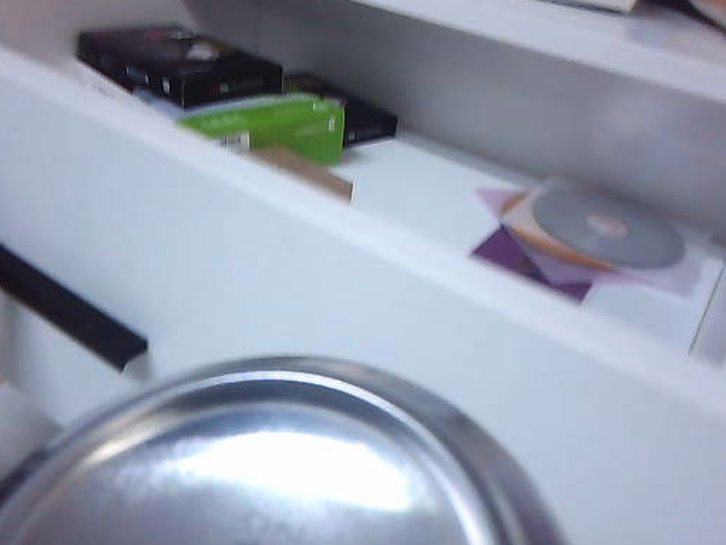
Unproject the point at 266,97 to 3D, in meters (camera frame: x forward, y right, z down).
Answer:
(0.520, -0.077, -0.140)

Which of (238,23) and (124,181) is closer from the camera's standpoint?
(124,181)

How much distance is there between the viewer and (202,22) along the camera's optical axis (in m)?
0.644

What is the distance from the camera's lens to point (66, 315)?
0.280 metres

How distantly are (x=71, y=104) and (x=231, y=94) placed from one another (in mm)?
261

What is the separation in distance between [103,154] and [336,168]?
0.311 meters

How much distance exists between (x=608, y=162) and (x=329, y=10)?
11.53 inches

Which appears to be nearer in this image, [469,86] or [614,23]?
[614,23]

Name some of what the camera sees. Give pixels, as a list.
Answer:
- can (249, 508)

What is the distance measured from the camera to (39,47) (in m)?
0.518

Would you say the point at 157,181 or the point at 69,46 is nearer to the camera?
the point at 157,181

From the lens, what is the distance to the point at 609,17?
462mm

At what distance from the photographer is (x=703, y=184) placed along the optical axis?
19.53 inches

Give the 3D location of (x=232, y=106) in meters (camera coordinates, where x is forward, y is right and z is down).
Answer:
(0.490, -0.099, -0.126)

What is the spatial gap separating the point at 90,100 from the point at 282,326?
0.123 metres

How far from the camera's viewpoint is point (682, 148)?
495mm

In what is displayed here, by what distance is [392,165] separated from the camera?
0.563 metres

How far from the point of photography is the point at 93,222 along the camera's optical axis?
26.3 centimetres
